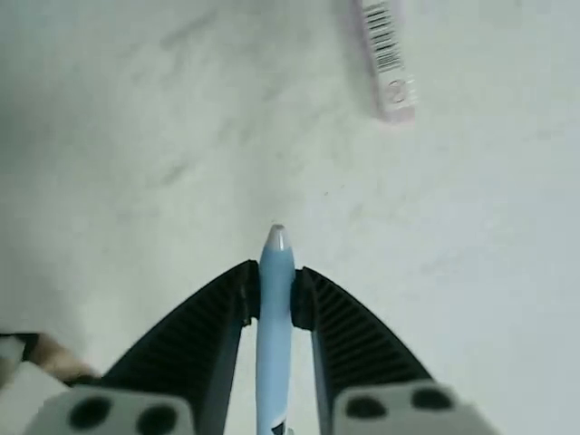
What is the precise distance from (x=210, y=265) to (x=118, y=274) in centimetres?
5.3

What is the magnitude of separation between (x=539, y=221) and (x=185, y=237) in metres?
0.199

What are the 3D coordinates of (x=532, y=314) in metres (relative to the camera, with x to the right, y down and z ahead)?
(0.146, 0.060, 0.255)

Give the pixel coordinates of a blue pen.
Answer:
[274,363]

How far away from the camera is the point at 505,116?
208 mm

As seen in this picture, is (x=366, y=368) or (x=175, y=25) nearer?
(x=366, y=368)

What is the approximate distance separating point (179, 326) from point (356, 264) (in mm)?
148

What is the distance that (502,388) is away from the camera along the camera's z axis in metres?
0.278

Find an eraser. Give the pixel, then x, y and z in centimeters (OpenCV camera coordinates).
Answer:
(389,54), at (4.3, -7.7, 19.3)

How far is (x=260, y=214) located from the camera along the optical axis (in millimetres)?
226

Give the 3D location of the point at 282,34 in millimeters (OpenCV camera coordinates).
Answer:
(-7, -85, 190)

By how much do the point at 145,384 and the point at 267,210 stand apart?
0.479 ft

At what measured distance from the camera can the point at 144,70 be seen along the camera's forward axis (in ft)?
0.644

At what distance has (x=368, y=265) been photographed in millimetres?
239

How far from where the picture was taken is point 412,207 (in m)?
0.225

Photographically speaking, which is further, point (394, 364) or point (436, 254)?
point (436, 254)

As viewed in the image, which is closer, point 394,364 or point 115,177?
point 394,364

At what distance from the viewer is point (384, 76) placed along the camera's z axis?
196 mm

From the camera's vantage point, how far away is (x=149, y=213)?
22.3 cm
